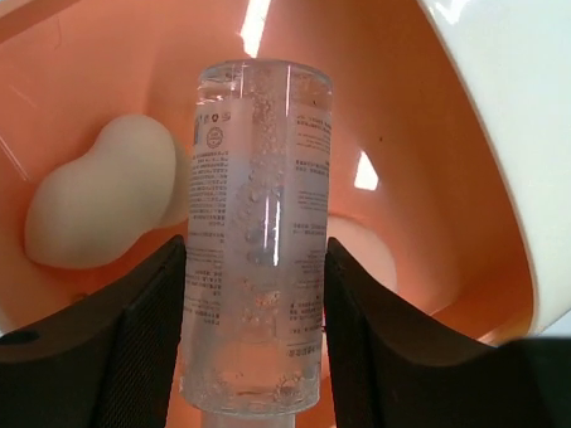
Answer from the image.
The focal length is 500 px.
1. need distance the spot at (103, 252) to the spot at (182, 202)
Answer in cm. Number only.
2.9
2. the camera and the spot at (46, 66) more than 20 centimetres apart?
No
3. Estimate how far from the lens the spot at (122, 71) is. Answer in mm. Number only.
166
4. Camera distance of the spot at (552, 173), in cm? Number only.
13.2
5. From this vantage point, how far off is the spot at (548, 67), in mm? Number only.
123
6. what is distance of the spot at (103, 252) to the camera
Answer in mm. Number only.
153
